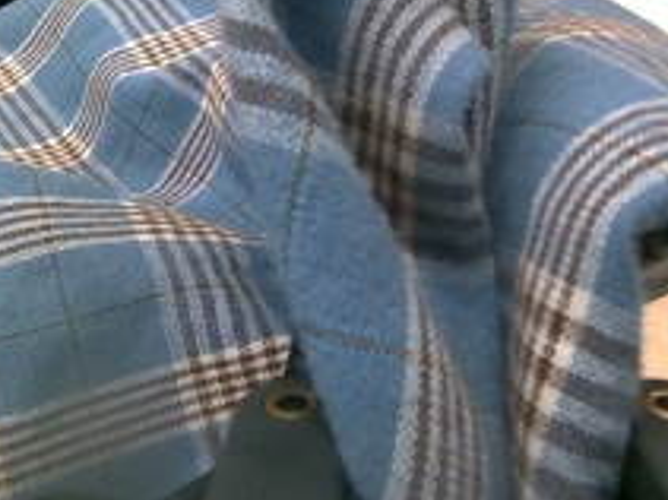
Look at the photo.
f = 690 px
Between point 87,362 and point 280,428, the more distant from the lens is point 87,362.
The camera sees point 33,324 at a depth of 105 mm.
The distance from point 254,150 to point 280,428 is 28 mm.
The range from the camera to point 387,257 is 67 mm.
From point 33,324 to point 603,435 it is 81 mm.
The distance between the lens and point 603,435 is 66 mm.
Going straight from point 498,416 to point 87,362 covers 63 mm.
